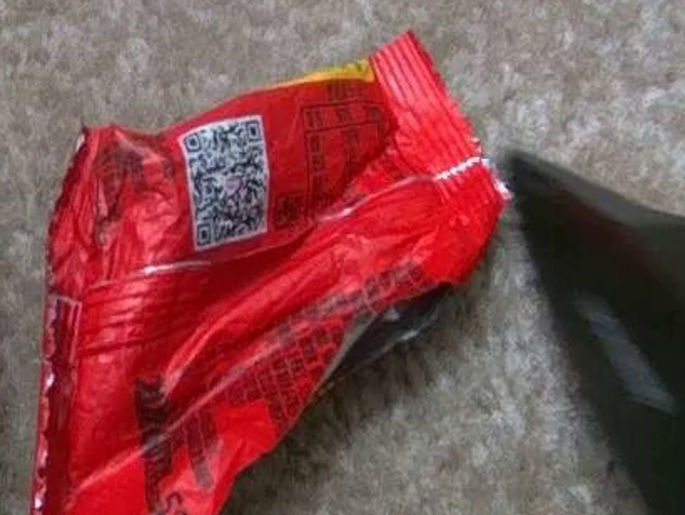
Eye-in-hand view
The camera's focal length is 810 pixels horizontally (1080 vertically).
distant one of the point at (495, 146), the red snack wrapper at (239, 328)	the point at (495, 146)
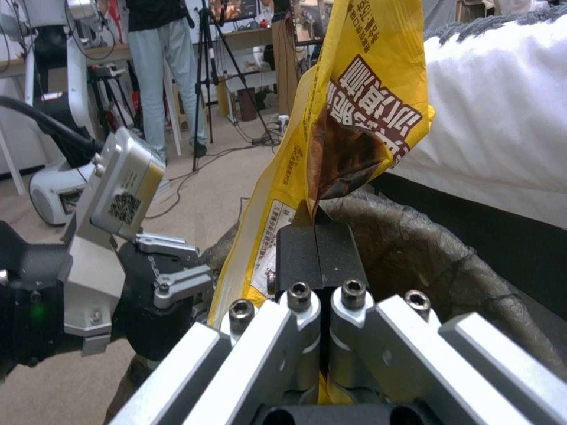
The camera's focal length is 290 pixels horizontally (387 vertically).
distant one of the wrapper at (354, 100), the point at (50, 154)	the point at (50, 154)
